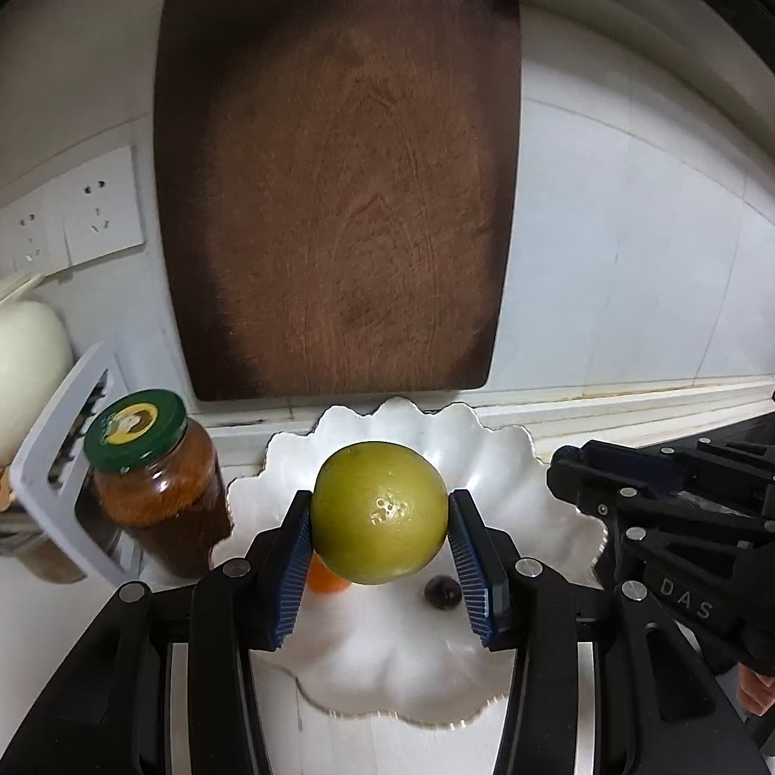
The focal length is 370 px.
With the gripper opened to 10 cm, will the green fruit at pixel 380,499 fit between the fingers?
Yep.
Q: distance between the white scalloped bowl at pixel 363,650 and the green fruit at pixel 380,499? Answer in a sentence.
The Euclidean distance from the white scalloped bowl at pixel 363,650 to the green fruit at pixel 380,499 measures 187 mm.
